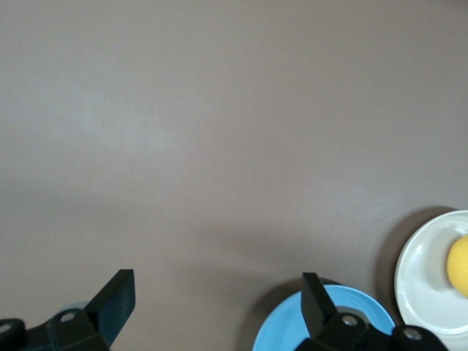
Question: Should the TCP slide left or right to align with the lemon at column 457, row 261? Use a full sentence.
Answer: To reach the lemon at column 457, row 261, the hand has to go right.

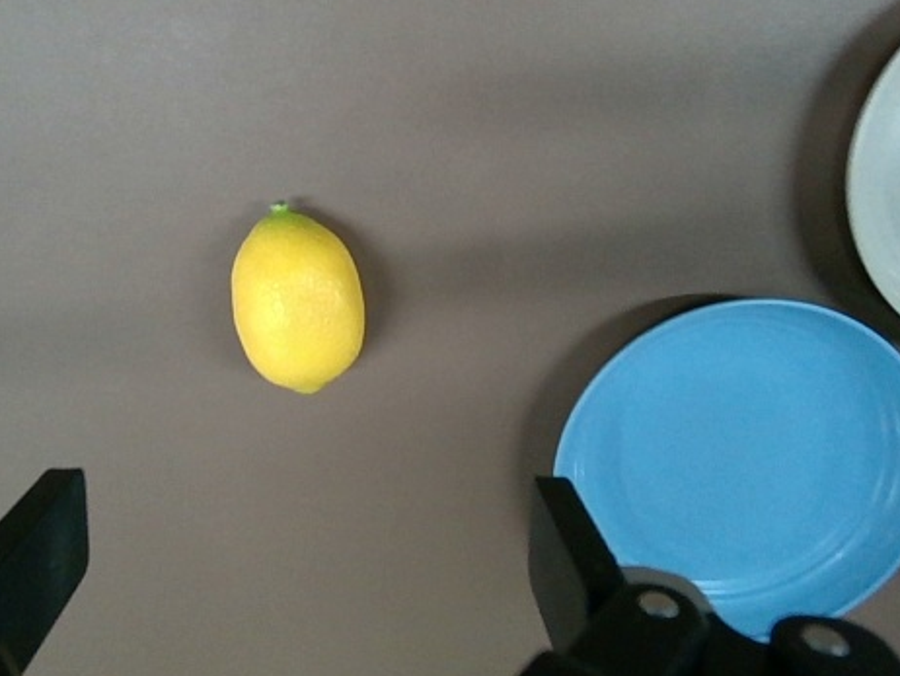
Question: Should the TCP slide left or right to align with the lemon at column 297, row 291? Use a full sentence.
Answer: To reach the lemon at column 297, row 291, the hand has to go left.

